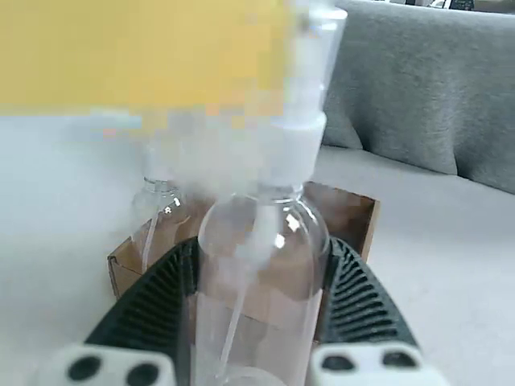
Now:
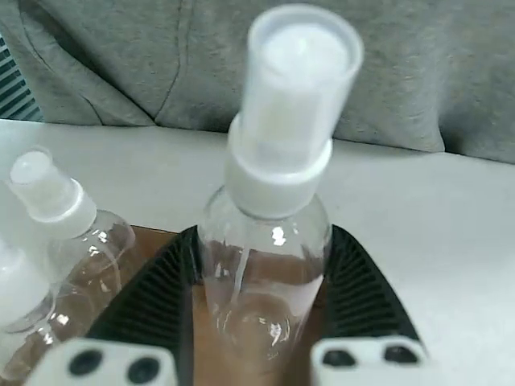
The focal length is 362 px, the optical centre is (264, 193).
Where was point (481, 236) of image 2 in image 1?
[478, 228]
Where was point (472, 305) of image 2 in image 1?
[463, 262]
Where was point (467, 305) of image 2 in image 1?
[460, 262]
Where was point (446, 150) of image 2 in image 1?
[458, 174]
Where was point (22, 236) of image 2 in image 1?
[132, 168]
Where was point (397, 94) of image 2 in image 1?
[427, 113]
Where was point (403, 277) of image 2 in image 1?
[414, 238]
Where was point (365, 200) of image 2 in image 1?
[391, 193]
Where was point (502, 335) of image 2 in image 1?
[483, 282]
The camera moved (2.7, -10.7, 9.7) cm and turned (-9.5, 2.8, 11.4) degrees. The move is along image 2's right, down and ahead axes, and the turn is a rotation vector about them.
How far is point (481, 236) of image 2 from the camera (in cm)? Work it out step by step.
Same point in image 1: (478, 228)
Lens distortion: small
With the camera's turn undone = (478, 228) rotated by (9.5, -2.8, -11.4) degrees = (453, 128)
Disparity in y = 128 - 236 = -108 px
Pixels from centre = 128 - 193 = -65 px
Depth = (focal length * move down - pixels from centre * move ahead) / disparity = (362 * (-10.7) - (-65) * 9.7) / (-108) = (-3873.4 - (-630.5)) / (-108) = -3242.9 / (-108) = 30.0 cm
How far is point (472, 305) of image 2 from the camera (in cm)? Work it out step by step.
Same point in image 1: (463, 262)
Lens distortion: small
With the camera's turn undone = (463, 262) rotated by (9.5, -2.8, -11.4) degrees = (442, 163)
Disparity in y = 163 - 305 = -142 px
Pixels from centre = 163 - 193 = -30 px
Depth = (focal length * move down - pixels from centre * move ahead) / disparity = (362 * (-10.7) - (-30) * 9.7) / (-142) = (-3873.4 - (-291)) / (-142) = -3582.4 / (-142) = 25.2 cm
